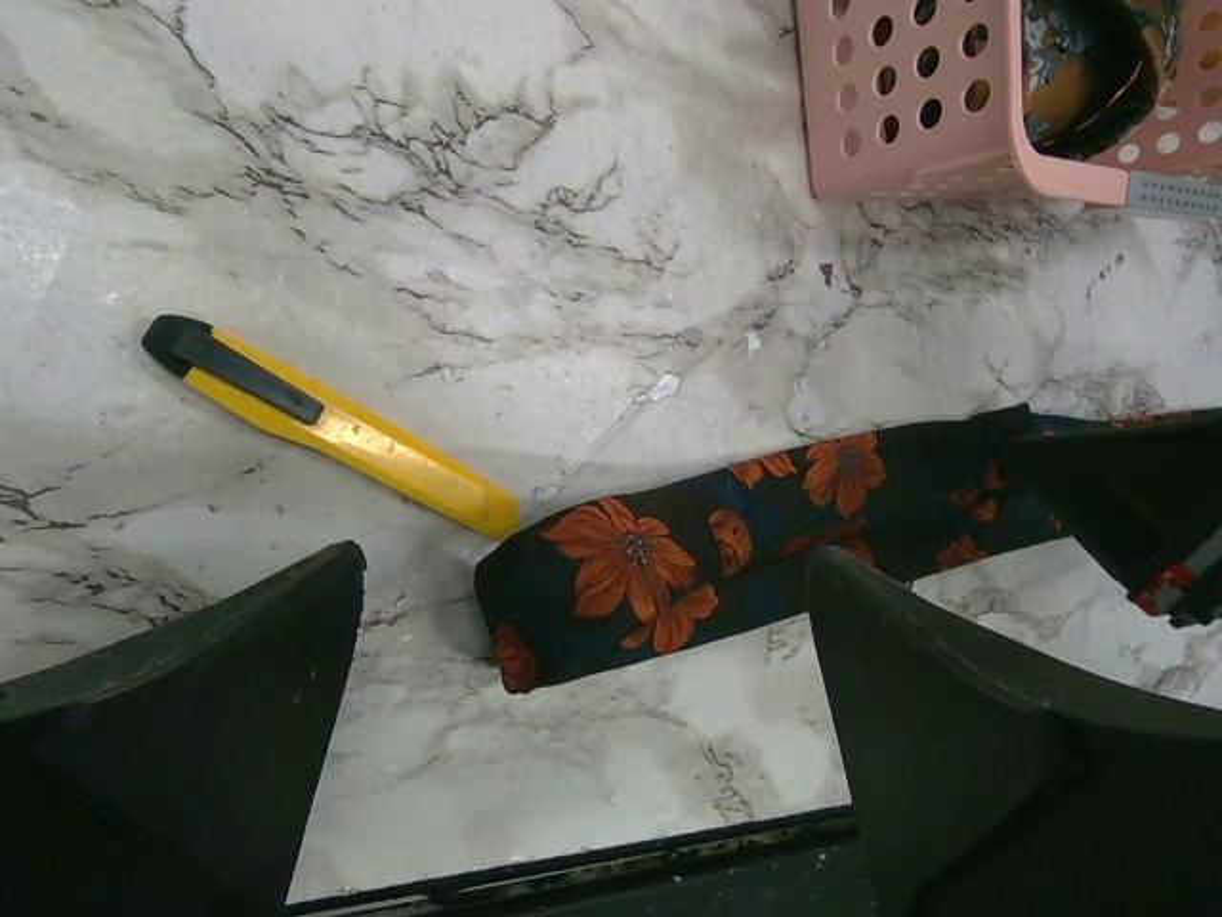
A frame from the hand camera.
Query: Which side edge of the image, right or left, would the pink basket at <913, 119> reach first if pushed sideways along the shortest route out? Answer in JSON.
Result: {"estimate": "right"}
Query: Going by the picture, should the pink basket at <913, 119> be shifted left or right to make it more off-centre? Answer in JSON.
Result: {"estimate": "right"}
